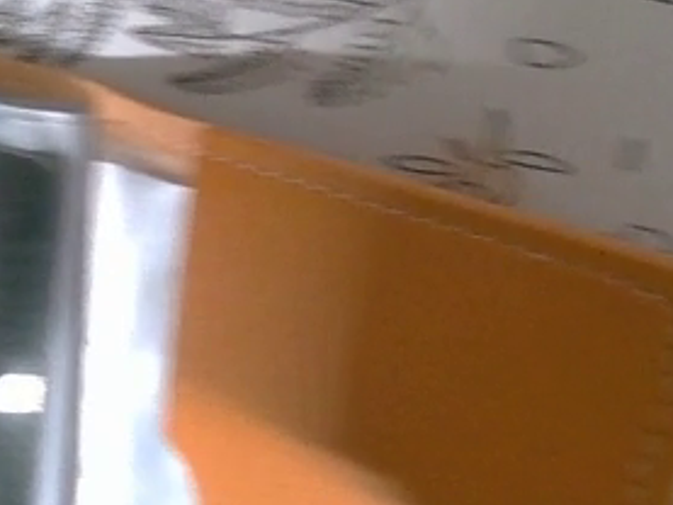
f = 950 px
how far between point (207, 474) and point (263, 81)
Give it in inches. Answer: 2.0 inches
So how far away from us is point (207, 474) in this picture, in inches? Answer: 4.7 inches
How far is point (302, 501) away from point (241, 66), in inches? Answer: 2.1 inches
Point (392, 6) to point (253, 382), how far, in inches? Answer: 1.8 inches
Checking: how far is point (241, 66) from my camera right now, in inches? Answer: 4.5 inches
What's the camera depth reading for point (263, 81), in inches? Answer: 4.5 inches
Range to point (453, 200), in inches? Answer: 4.2 inches
